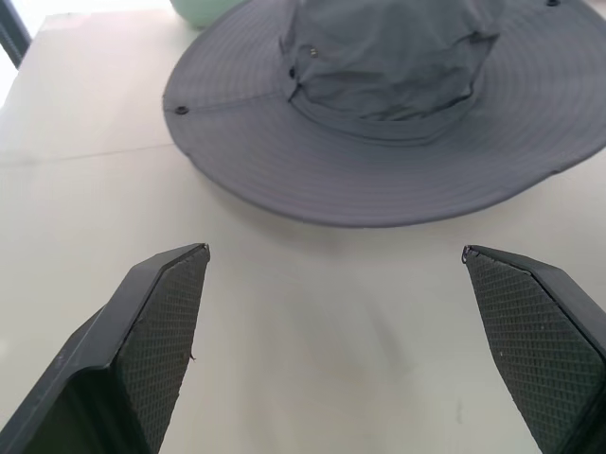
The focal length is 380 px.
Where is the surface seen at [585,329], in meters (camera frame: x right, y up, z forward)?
(0.047, -0.016, 0.061)

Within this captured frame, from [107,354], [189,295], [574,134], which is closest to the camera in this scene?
[107,354]

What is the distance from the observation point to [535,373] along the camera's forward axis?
0.072 m

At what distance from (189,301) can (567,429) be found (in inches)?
3.05

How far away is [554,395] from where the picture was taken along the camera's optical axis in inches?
2.64

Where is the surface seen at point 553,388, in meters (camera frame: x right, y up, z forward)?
(0.046, -0.029, 0.067)

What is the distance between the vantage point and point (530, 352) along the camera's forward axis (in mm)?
74

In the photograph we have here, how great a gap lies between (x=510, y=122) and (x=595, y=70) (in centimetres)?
6.0

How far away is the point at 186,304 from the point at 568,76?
26.4cm

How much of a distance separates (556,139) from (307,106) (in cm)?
15.0

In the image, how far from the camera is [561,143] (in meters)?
0.196

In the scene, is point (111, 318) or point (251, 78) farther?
point (251, 78)

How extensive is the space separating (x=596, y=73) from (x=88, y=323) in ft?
0.941

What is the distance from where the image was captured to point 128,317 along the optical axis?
0.062 metres

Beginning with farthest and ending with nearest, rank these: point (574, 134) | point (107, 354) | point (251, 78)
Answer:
point (251, 78) > point (574, 134) > point (107, 354)

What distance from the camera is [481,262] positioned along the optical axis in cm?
9.5

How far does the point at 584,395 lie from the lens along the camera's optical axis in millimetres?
60

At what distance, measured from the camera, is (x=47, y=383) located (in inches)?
2.14

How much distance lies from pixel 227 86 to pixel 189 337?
0.238 metres

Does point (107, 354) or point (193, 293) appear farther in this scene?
point (193, 293)

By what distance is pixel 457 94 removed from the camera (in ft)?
0.745

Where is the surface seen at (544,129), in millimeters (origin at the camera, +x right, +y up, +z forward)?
(138, 58, 209)
